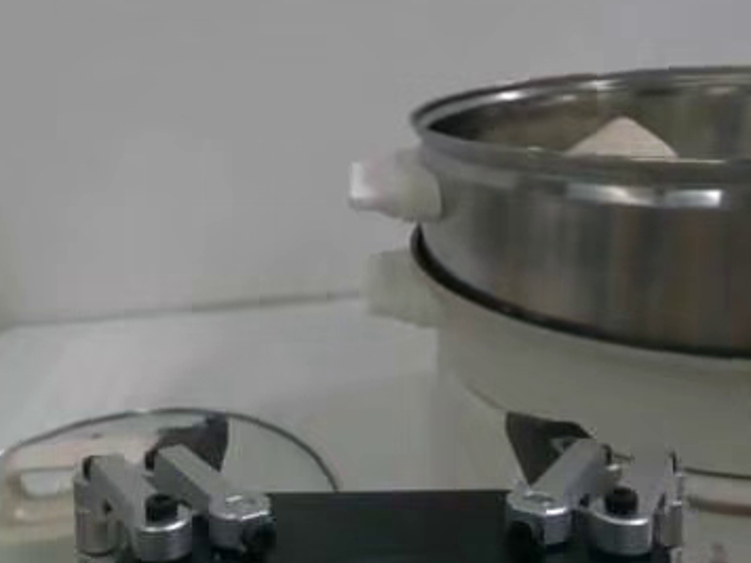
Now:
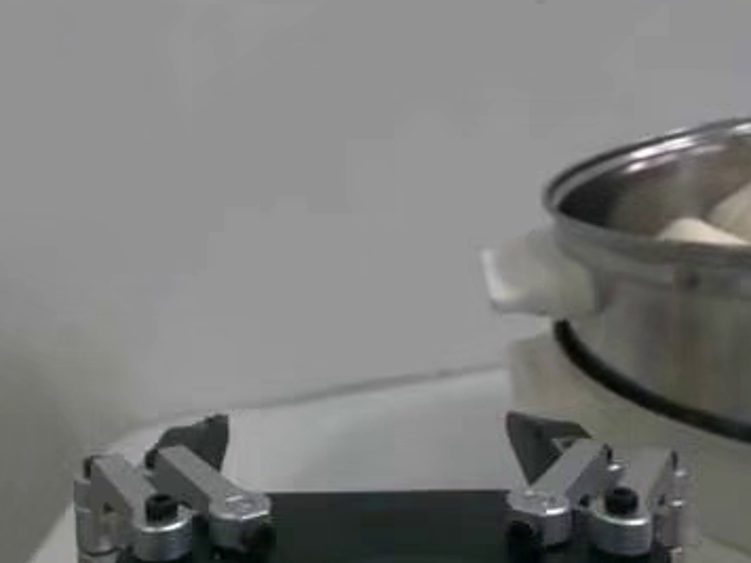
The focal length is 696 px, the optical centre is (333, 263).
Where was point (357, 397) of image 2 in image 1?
[237, 310]
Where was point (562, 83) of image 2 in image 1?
[455, 29]
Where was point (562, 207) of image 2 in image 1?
[432, 127]
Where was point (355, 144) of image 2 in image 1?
[256, 64]
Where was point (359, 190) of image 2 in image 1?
[256, 110]
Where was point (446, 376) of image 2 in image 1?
[323, 297]
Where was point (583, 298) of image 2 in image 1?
[431, 202]
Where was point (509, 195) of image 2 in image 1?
[397, 130]
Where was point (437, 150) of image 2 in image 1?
[334, 80]
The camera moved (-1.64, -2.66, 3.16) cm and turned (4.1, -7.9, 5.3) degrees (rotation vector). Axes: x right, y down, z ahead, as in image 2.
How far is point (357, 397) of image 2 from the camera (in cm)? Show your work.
In image 1: (237, 310)
Lens distortion: small
With the camera's turn undone = (237, 310) rotated by (-4.1, 7.9, -5.3) degrees = (340, 364)
Disparity in y = 364 - 397 = -33 px
Pixels from centre = 364 - 263 = 101 px
Depth = (focal length * move down - pixels from centre * move ahead) / disparity = (696 * (-2.66) - 101 * 3.16) / (-33) = (-1851.36 - 319.16) / (-33) = -2170.52 / (-33) = 65.8 cm
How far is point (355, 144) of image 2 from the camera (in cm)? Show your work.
In image 1: (256, 64)
Lens distortion: small
With the camera's turn undone = (256, 64) rotated by (-4.1, 7.9, -5.3) degrees = (337, 121)
Disparity in y = 121 - 144 = -23 px
Pixels from centre = 121 - 263 = -142 px
Depth = (focal length * move down - pixels from centre * move ahead) / disparity = (696 * (-2.66) - (-142) * 3.16) / (-23) = (-1851.36 - (-448.72)) / (-23) = -1402.64 / (-23) = 61.0 cm
